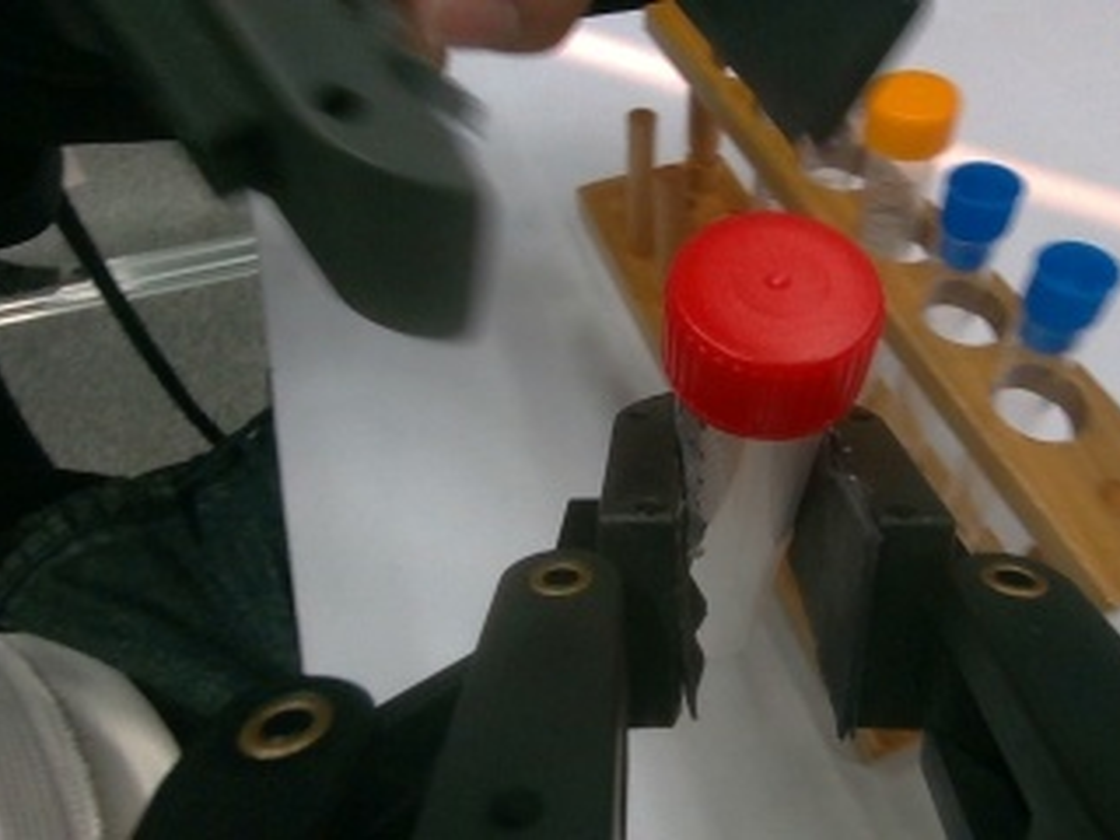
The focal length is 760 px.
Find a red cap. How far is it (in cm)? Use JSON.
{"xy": [775, 323], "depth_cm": 5.8}
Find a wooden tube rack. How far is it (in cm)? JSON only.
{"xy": [1114, 516], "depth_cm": 15.6}
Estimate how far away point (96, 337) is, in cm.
109.3
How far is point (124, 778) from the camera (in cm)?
22.8
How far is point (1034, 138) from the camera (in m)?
0.37
